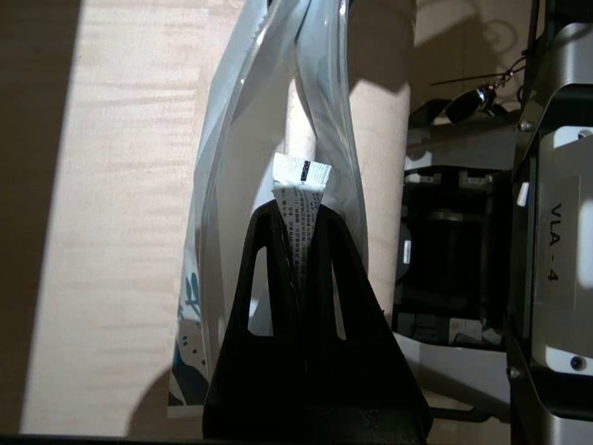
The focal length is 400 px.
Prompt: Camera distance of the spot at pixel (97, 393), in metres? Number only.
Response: 0.22

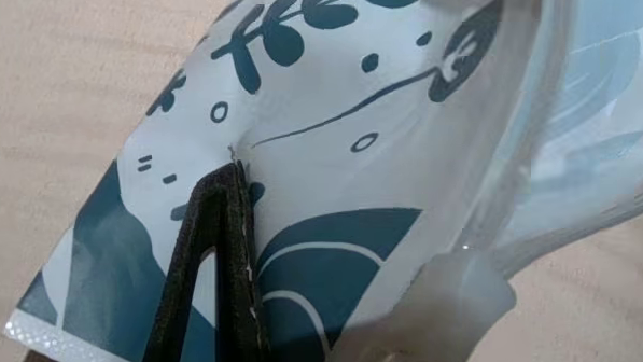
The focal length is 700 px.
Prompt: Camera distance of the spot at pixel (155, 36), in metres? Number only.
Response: 0.18

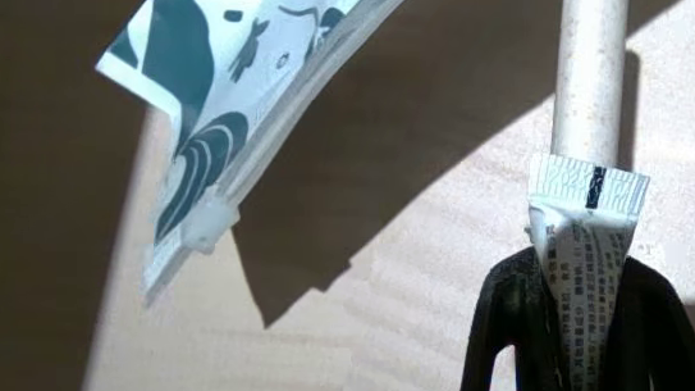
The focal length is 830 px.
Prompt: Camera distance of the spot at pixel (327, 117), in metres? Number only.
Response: 0.25

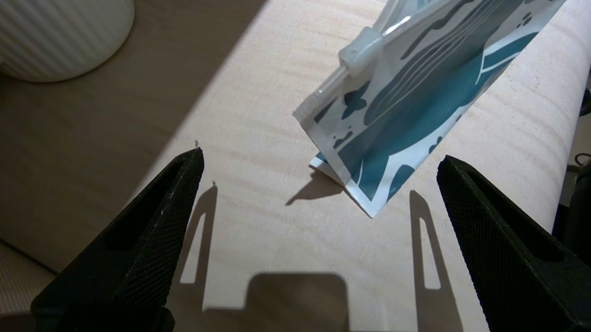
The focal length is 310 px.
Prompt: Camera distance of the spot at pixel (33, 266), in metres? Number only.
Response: 0.14

